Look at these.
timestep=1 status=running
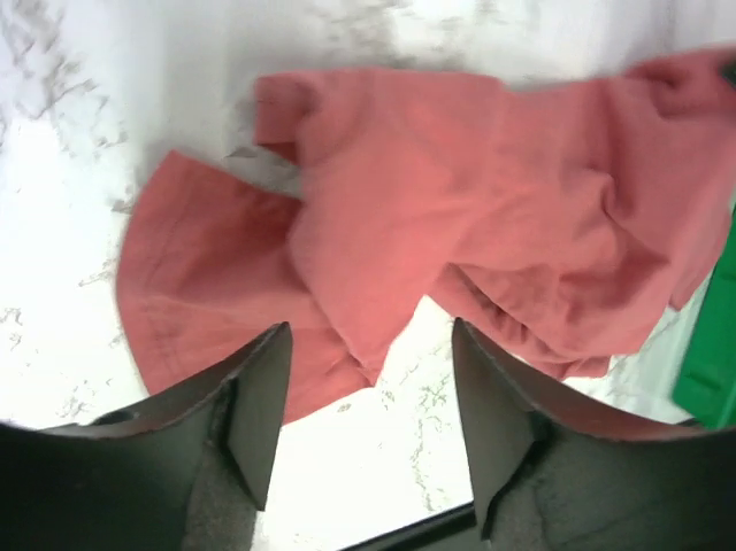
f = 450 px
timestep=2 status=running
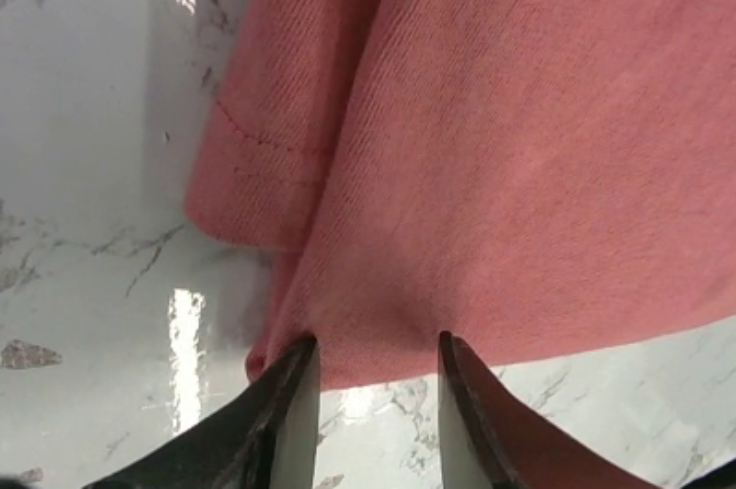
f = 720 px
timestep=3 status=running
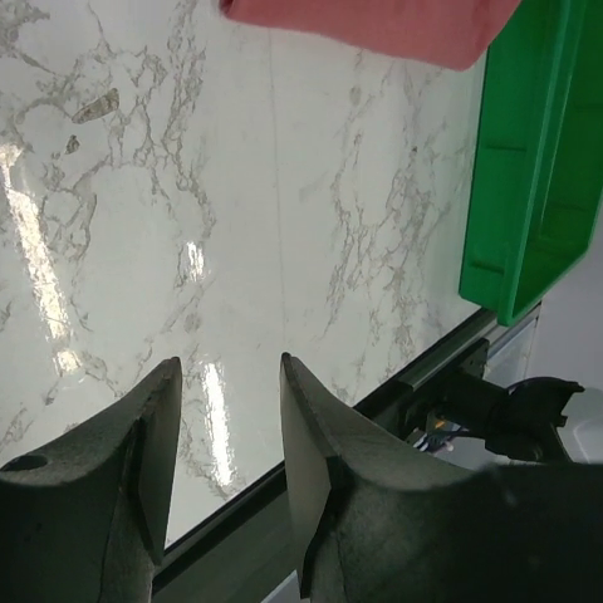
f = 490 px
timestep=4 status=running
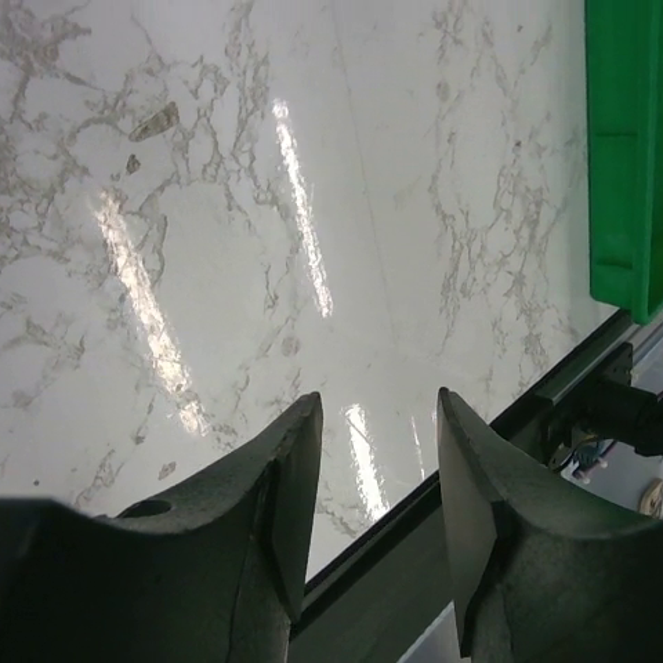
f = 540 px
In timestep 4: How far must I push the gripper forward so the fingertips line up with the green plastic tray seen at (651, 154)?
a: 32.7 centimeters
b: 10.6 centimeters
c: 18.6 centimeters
a
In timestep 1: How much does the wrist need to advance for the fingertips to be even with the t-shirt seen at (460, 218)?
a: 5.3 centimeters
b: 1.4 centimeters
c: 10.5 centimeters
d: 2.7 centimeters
c
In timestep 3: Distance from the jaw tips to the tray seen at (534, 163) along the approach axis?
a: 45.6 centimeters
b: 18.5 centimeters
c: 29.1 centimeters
c
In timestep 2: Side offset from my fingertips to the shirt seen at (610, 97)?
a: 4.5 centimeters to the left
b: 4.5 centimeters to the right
b
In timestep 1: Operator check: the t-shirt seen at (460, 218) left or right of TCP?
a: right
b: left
a
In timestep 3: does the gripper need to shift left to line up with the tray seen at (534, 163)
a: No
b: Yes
a
